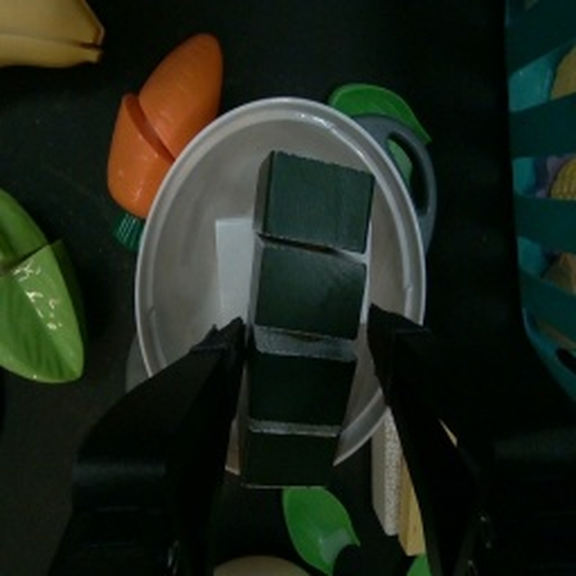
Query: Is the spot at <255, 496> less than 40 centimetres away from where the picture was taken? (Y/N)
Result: Y
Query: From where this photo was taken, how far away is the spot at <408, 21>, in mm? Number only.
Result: 195
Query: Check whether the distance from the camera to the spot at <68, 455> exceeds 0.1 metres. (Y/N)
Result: Y
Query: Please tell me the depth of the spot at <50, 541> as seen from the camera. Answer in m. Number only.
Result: 0.199
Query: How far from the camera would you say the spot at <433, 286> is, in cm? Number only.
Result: 21.4
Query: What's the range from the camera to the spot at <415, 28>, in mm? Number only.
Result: 196
